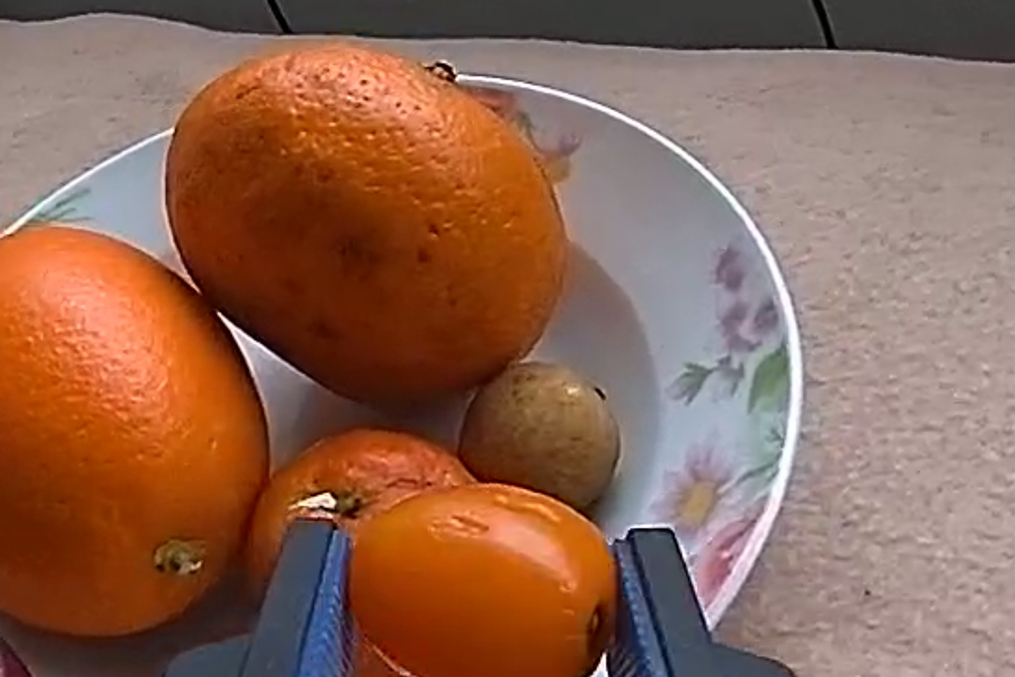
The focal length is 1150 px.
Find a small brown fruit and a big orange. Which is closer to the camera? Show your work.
Small brown fruit: at (536, 424), depth: about 18.4 cm
Big orange: at (71, 424), depth: about 16.1 cm
Depths: 16.1 < 18.4
Closer: big orange
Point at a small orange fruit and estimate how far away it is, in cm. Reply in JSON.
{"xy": [484, 592], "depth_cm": 11.0}
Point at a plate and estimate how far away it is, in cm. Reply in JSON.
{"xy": [670, 315], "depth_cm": 20.6}
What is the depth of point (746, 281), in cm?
19.6
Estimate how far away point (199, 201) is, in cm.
18.5
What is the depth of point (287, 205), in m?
0.18
